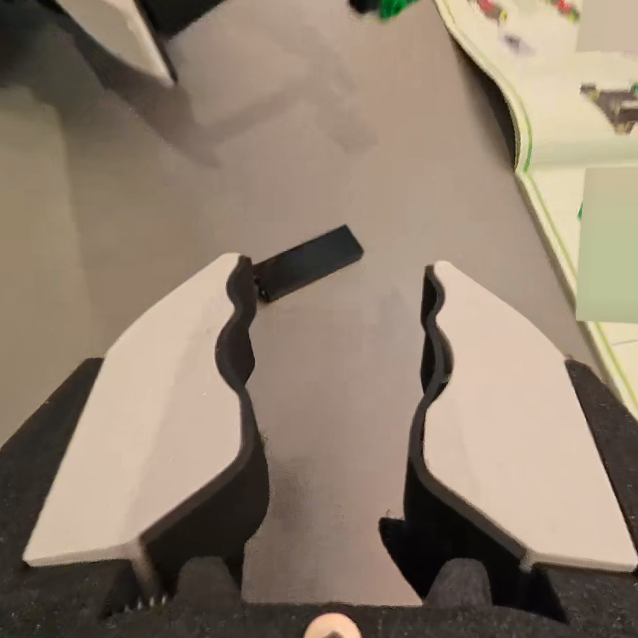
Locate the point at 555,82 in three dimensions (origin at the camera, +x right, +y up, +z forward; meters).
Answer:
(0.135, 0.135, 0.274)

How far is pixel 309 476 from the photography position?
0.620 ft

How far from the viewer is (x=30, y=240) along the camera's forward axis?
209mm

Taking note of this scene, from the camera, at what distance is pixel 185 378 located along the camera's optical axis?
8.8 centimetres

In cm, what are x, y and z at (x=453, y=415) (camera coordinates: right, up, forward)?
(2.2, -1.5, 8.0)

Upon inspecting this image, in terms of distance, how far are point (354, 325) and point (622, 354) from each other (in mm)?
126

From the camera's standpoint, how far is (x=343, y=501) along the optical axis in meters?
0.187

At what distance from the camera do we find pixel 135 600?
0.066 metres

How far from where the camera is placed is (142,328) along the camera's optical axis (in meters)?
0.101

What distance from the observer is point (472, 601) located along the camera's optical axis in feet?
0.186

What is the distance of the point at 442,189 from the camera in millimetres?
252

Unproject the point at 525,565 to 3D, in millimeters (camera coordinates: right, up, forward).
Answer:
(26, -30, 62)

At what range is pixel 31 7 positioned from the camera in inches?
10.15
